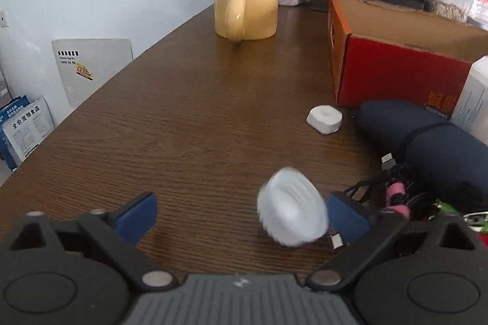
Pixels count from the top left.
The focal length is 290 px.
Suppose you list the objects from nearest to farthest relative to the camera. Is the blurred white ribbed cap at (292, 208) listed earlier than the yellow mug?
yes
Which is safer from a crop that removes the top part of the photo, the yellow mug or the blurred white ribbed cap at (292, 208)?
the blurred white ribbed cap
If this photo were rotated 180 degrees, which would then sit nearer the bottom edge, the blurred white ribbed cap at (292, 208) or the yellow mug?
the yellow mug
